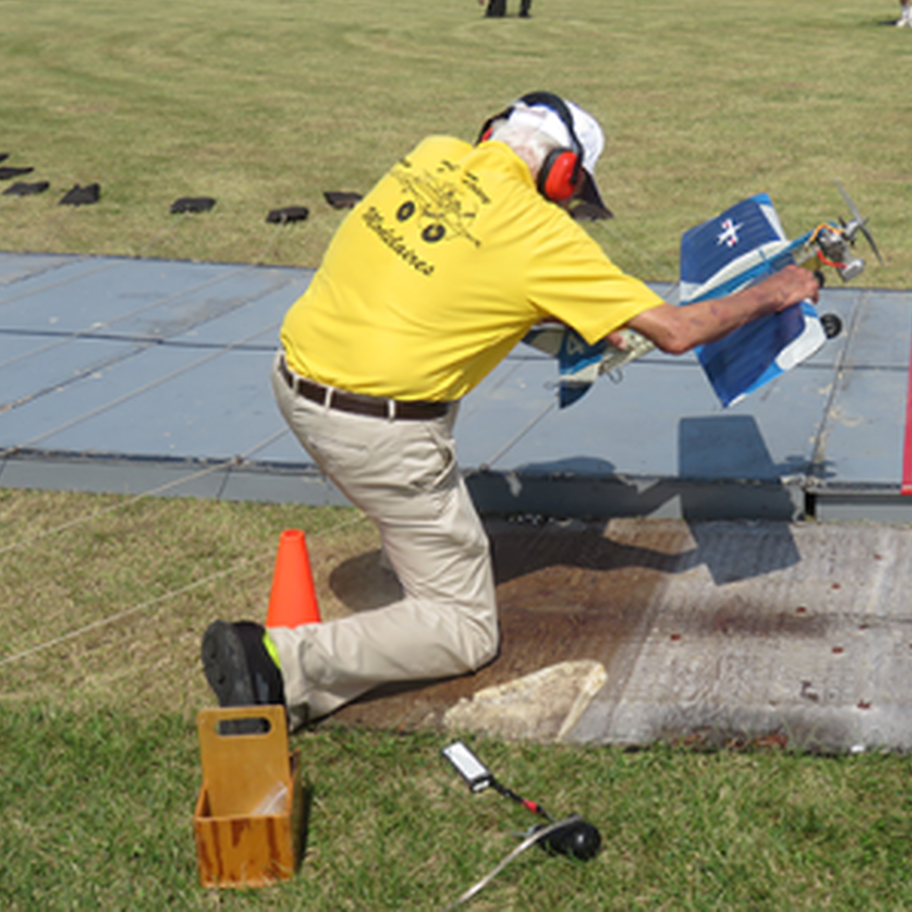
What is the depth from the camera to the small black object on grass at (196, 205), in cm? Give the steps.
Edges: (171, 206), (215, 204)
Actual span parallel to the image plane ≈ 36.2 cm
Span in pixels = √((215 - 171)² + (206 - 204)²) = 44 px
Focal length ≈ 1360 px
Depth = focal length · actual span / span in pixels = 1360 · 36.2 / 44 = 1118.9 cm
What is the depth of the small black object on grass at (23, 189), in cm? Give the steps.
Edges: (4, 189), (48, 187)
Actual span parallel to the image plane ≈ 37.6 cm
Span in pixels = √((48 - 4)² + (189 - 187)²) = 44 px
Depth = focal length · actual span / span in pixels = 1360 · 37.6 / 44 = 1162.2 cm
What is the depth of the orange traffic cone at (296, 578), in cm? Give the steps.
Edges: (283, 530), (299, 626)
Actual span parallel to the image plane ≈ 32.3 cm
Span in pixels = √((299 - 283)² + (626 - 530)²) = 97 px
Depth = focal length · actual span / span in pixels = 1360 · 32.3 / 97 = 452.9 cm
